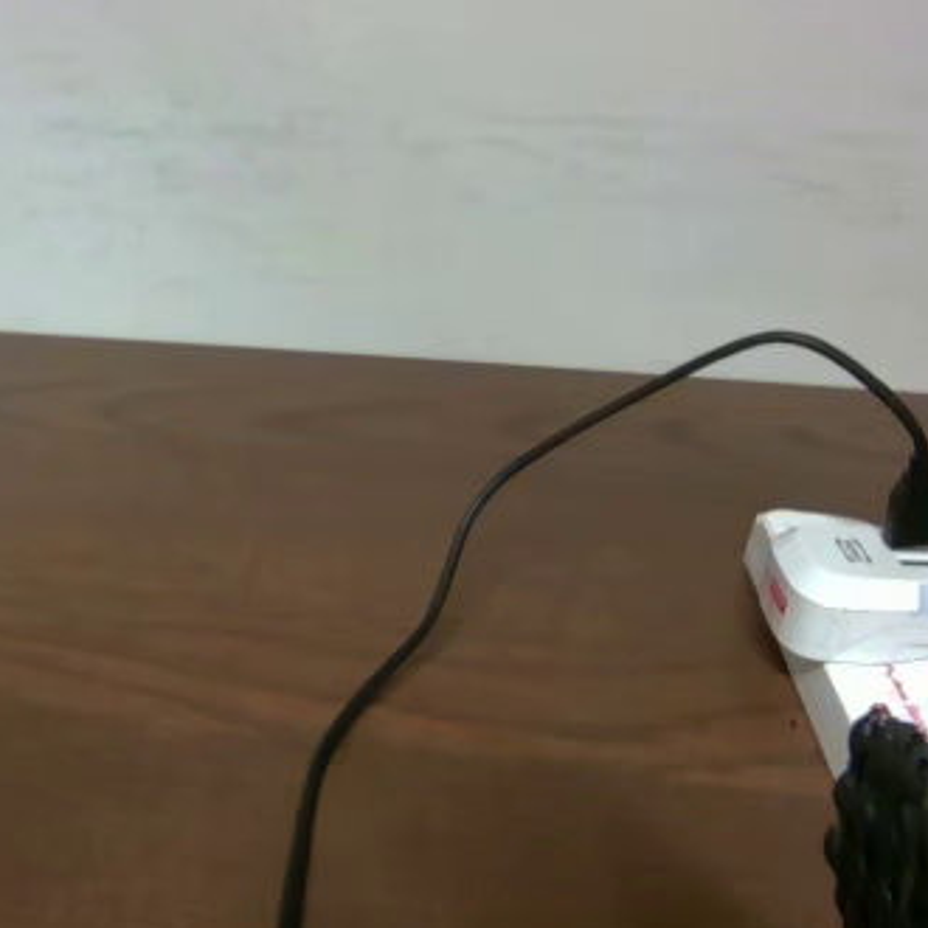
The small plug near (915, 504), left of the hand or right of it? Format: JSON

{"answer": "right"}

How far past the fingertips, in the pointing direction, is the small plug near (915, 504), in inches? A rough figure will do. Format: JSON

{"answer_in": 9}

